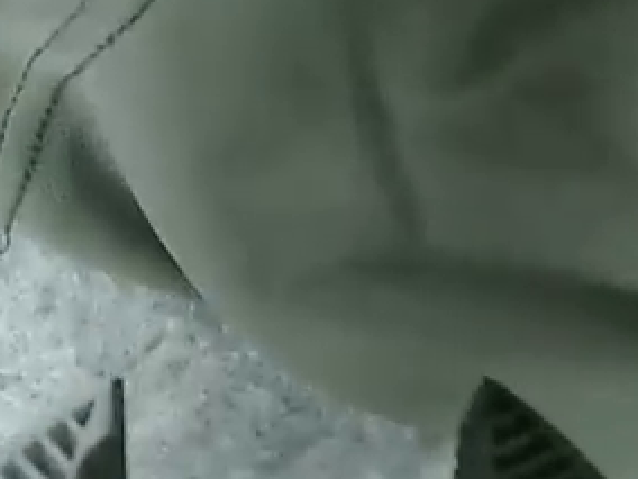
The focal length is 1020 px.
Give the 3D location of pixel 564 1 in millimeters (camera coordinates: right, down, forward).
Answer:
(42, -41, 184)

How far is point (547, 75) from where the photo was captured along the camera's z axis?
18.9 centimetres

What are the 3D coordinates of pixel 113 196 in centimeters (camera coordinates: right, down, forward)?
(-4.0, -0.8, 19.8)

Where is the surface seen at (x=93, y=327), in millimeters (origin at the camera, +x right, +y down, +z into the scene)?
(-47, 19, 211)

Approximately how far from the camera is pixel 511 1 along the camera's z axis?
0.601 feet

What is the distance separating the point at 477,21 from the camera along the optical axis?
184 mm

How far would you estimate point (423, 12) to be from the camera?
18.2 cm

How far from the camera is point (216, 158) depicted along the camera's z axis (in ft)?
0.598

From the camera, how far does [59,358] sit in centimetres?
21.4

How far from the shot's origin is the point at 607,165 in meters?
0.196

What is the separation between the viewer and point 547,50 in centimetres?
18.7

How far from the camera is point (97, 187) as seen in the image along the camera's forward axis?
7.73 inches
